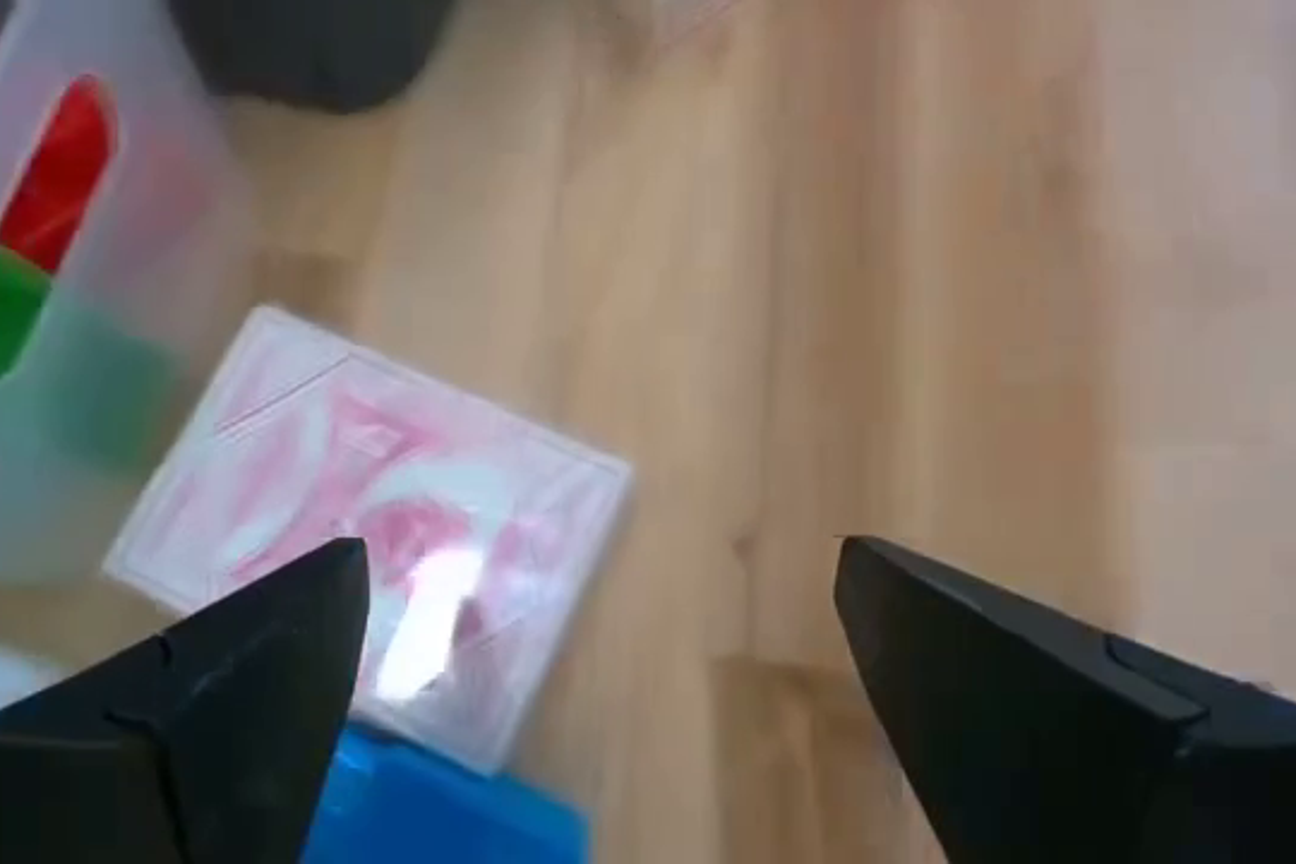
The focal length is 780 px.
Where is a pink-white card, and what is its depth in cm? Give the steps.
Location: (334, 447)
Edge pixels: (178, 446), (564, 623)
Apparent span = √((564 − 178)² + (623 − 446)²) = 425 px
True span ≈ 9.0 cm
Distance = focal length × true span / apparent span = 780 × 9.0 / 425 = 16.5 cm
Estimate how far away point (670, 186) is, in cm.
19.6
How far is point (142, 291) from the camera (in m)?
0.173
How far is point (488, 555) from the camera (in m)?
0.154
